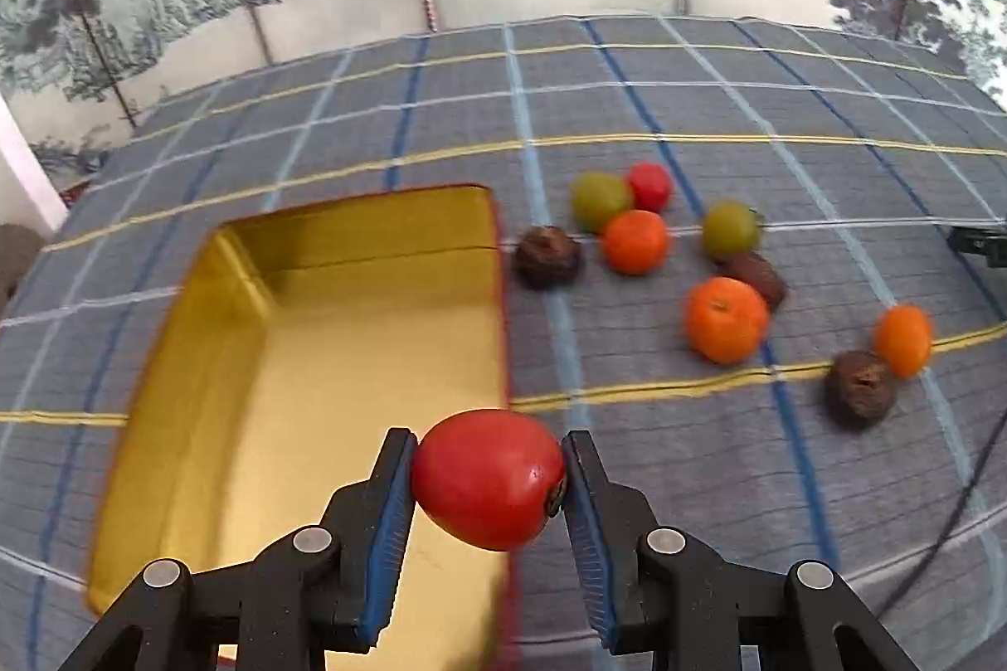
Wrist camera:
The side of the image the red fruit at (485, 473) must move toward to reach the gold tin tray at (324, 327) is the left.
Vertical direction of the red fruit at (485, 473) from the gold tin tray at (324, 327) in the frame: down
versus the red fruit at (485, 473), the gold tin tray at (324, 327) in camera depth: farther
